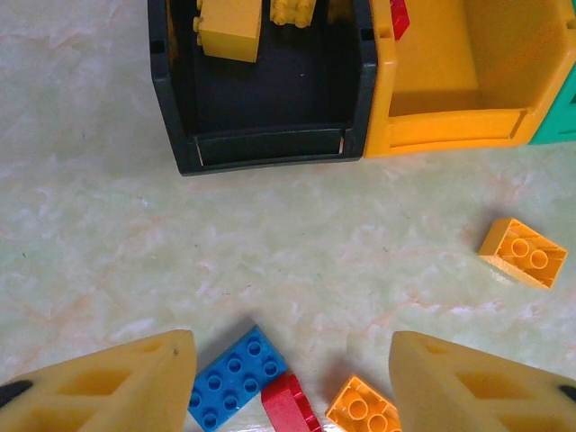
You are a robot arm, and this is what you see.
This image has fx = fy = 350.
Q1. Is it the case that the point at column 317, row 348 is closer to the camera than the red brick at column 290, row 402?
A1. Nope

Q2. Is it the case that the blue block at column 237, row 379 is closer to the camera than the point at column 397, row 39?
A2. Yep

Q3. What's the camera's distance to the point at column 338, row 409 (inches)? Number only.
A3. 9.1

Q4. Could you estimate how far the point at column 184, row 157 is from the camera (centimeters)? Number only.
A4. 21.5

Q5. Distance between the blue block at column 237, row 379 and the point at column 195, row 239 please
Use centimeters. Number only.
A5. 9.7

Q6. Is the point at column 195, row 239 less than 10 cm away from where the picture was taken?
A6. Nope

